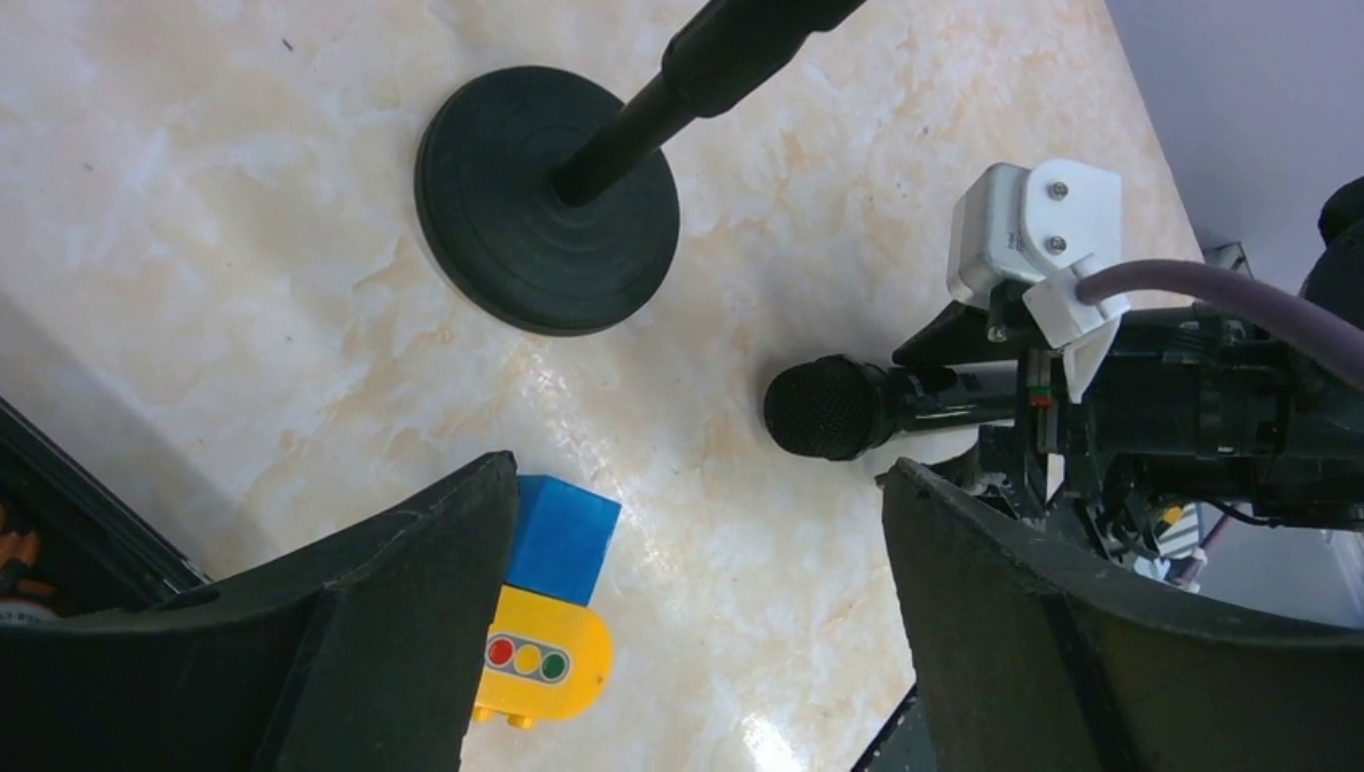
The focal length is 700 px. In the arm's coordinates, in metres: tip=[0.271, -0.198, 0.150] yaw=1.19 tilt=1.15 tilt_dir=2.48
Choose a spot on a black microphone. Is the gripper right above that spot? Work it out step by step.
Black microphone: pixel (840, 402)
Spot straight below the gripper: (532, 494)
Error right in the image ≈ 0.141 m
Error up in the image ≈ 0.044 m
Image right, in the arm's axes = (cos(yaw), sin(yaw)) = (cos(1.19), sin(1.19)) = (0.372, 0.928)
Image up, in the arm's axes = (-sin(yaw), cos(yaw)) = (-0.928, 0.372)
Move = error right * image right + error up * image up = 0.141 * (0.372, 0.928) + 0.044 * (-0.928, 0.372) = (0.012, 0.147) m
Target = tip + move = (0.271, -0.198) + (0.012, 0.147) = (0.283, -0.051) m
Length of the move = sqrt(0.012^2 + 0.147^2) = 0.147 m
Lined up (within 0.02 m)? 0.147 >= 0.02, so no
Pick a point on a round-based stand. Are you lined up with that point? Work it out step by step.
Round-based stand: pixel (560, 266)
Spot straight below the gripper: (532, 494)
Error right in the image ≈ 0.011 m
Error up in the image ≈ 0.088 m
Image right, in the arm's axes = (cos(yaw), sin(yaw)) = (cos(1.19), sin(1.19)) = (0.372, 0.928)
Image up, in the arm's axes = (-sin(yaw), cos(yaw)) = (-0.928, 0.372)
Move = error right * image right + error up * image up = 0.011 * (0.372, 0.928) + 0.088 * (-0.928, 0.372) = (-0.078, 0.043) m
Target = tip + move = (0.271, -0.198) + (-0.078, 0.043) = (0.193, -0.155) m
Length of the move = sqrt((-0.078)^2 + 0.043^2) = 0.089 m
Lined up (within 0.02 m)? 0.089 >= 0.02, so no
